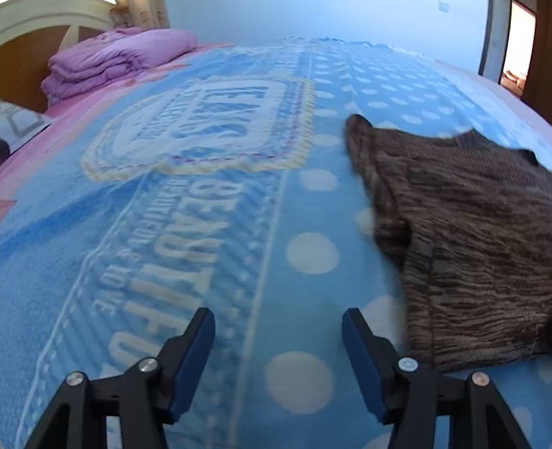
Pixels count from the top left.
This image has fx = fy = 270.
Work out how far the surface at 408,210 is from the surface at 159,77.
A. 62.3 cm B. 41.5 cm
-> A
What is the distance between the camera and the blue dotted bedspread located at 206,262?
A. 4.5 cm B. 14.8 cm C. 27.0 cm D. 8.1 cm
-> B
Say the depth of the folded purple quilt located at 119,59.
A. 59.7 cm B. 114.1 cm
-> A
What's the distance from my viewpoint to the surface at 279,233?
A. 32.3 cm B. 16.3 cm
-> B
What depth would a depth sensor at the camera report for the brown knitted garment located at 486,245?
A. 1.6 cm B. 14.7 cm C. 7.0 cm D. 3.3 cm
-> B
